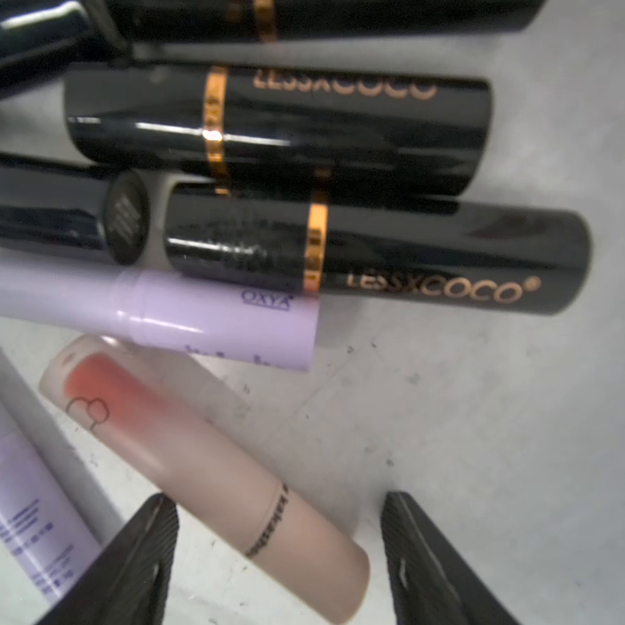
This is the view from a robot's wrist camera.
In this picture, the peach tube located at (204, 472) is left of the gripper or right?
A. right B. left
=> B
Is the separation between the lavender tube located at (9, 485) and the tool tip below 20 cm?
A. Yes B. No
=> A
